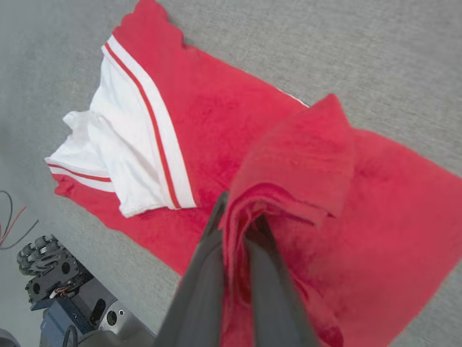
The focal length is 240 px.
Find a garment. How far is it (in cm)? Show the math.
Pixel: (190, 132)
Opposite edges: (90, 108), (419, 310)
Size in pixels = sqrt((419 - 90)**2 + (310 - 108)**2) = 386 px
Physical size ~ 28.0 cm
Depth = focal length * physical size / size in pixels = 240 * 28.0 / 386 = 17.4 cm
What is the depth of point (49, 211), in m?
0.278
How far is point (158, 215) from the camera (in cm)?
19.4
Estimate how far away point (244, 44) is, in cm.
18.5
